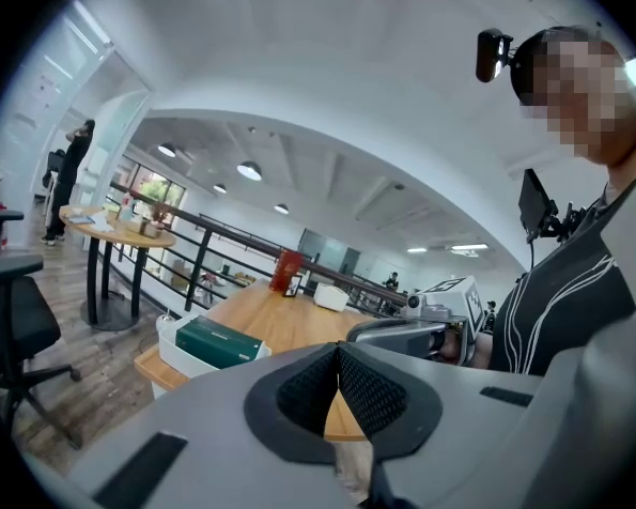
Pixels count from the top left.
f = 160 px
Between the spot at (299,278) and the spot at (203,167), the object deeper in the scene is the spot at (203,167).
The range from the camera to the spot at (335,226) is 6.47 m.
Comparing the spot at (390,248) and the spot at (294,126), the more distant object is the spot at (390,248).
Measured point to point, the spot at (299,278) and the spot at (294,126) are 1.50 m apart.
